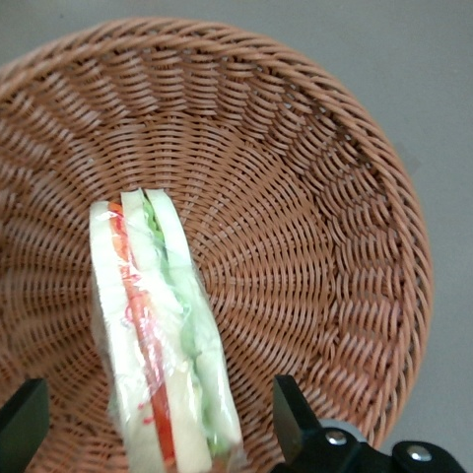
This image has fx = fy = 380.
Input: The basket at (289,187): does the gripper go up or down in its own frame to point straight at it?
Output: up
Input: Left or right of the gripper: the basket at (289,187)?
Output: right
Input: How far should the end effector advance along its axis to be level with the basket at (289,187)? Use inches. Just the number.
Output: 4
